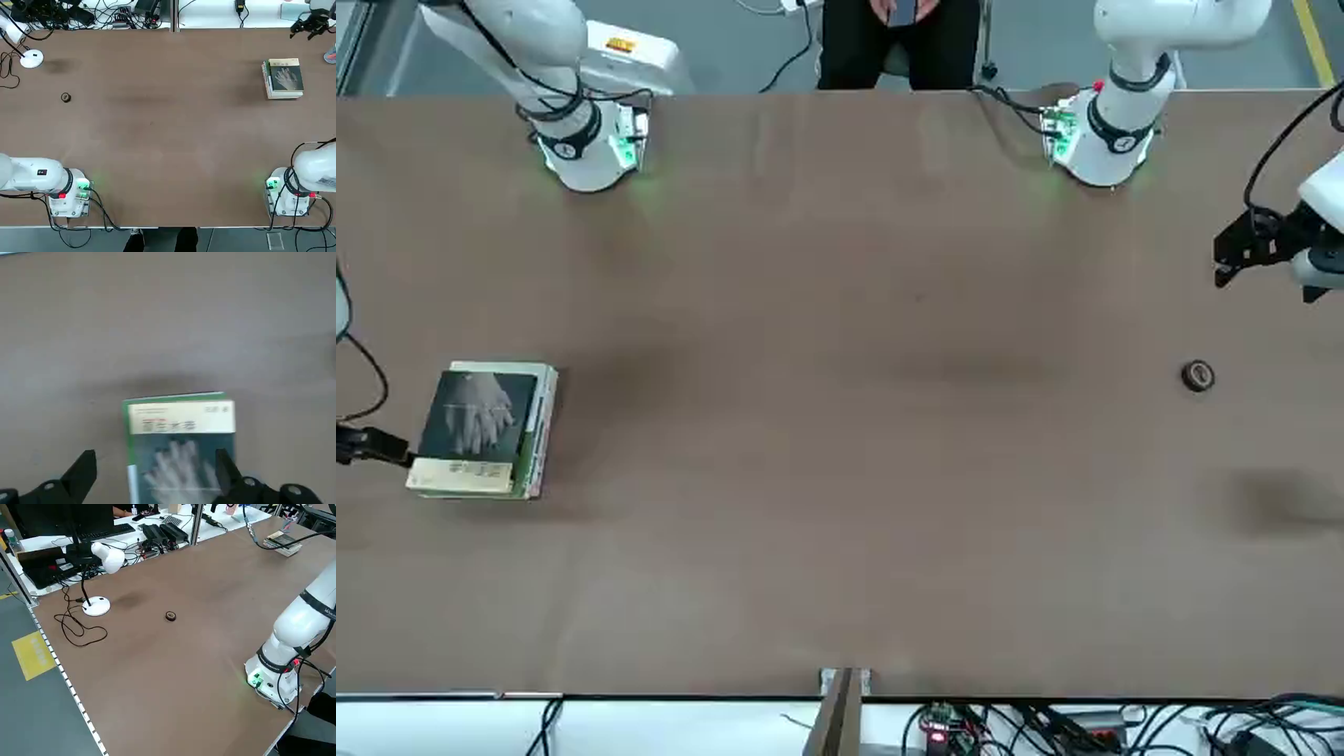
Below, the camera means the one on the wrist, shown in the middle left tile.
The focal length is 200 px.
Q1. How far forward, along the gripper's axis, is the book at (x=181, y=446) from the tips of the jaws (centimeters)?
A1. 16.9 cm

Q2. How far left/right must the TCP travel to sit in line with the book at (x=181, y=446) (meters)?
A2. Right by 0.029 m

